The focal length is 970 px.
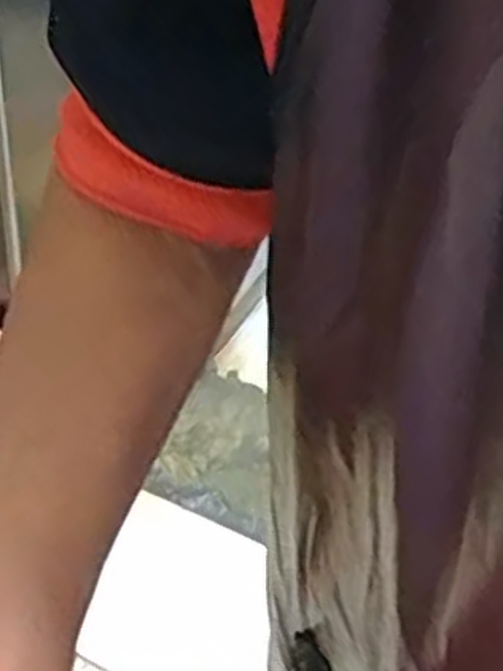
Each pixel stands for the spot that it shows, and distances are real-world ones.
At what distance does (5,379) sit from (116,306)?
46mm

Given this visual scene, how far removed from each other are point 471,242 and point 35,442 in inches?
7.17

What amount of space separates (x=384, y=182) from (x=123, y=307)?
14.3 cm

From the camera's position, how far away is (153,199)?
0.322m

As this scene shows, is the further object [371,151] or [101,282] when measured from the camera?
[101,282]

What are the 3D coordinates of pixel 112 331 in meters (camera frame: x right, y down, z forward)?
(-0.047, -0.001, 0.329)

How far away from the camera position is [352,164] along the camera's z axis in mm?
218

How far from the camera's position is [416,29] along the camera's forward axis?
189 millimetres

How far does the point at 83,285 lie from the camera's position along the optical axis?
1.089ft

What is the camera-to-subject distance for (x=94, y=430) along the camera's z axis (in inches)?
12.56

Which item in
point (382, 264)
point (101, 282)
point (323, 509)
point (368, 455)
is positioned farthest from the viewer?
point (101, 282)

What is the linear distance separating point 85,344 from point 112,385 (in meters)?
0.017

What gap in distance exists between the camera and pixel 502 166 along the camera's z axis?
0.577ft

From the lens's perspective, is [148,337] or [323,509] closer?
[323,509]

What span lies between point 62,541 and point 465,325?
171mm

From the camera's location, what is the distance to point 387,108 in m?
0.202

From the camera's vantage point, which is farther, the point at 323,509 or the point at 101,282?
the point at 101,282

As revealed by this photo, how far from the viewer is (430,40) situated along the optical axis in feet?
0.611

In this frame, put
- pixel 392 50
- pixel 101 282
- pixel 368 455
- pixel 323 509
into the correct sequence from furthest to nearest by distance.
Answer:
pixel 101 282 > pixel 323 509 > pixel 368 455 > pixel 392 50

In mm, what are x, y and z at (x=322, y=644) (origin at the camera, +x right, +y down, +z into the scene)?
(25, 108, 332)

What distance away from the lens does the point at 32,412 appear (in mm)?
322

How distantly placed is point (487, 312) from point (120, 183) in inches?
6.55

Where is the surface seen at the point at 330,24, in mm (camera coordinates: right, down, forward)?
(16, -64, 211)
